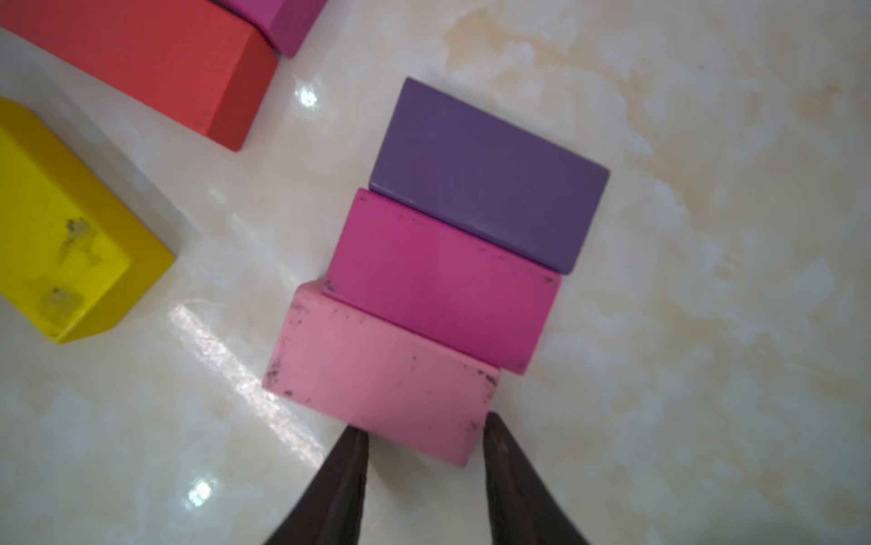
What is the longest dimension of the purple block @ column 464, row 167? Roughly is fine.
6 cm
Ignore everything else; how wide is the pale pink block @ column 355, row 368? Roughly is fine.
3 cm
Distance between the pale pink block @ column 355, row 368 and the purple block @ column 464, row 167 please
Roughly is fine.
6 cm
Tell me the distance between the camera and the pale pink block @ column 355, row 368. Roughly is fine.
8 cm
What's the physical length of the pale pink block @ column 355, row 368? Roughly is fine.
6 cm
